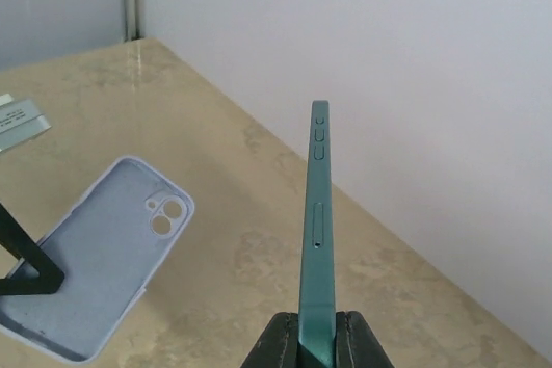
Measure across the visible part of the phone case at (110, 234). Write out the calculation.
Real size: about 15.5 cm
Edge pixels: (31, 345), (156, 170)
Size in pixels = sqrt((156 - 31)^2 + (345 - 170)^2) = 215 px
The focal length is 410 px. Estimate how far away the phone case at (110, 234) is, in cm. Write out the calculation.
Depth = focal length * real size / size in pixels = 410 * 15.5 / 215 = 29.6 cm
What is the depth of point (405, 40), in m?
0.465
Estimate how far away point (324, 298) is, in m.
0.087
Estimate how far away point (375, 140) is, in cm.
55.6
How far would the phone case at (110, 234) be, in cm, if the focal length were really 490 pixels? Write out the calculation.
Depth = focal length * real size / size in pixels = 490 * 15.5 / 215 = 35.3 cm
